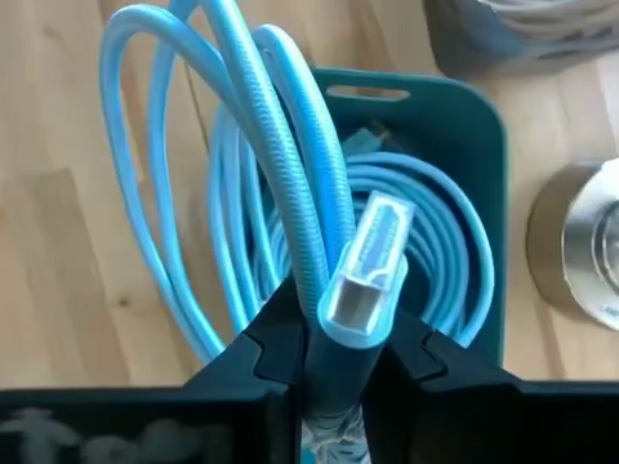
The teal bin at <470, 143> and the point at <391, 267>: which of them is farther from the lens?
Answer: The teal bin at <470, 143>.
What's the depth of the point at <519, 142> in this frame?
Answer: 32.2 cm.
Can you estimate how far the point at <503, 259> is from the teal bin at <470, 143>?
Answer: 7.2 cm.
